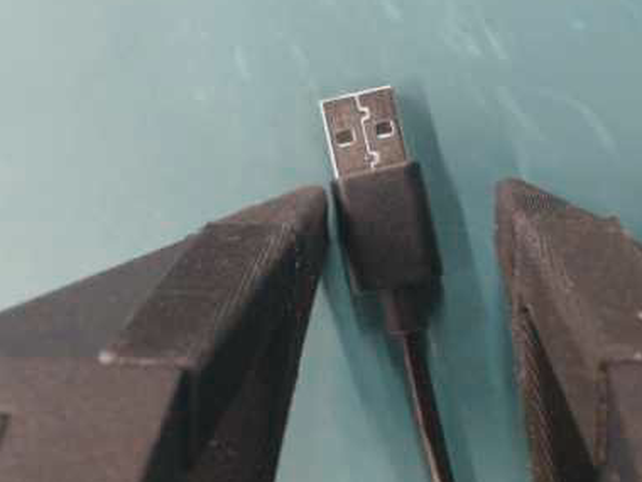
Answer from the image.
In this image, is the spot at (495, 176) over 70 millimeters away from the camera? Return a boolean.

True

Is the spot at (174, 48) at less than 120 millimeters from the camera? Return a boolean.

False

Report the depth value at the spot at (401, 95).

154 millimeters

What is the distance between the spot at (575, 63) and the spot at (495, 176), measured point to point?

19 millimeters

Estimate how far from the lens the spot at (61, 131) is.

170 millimeters

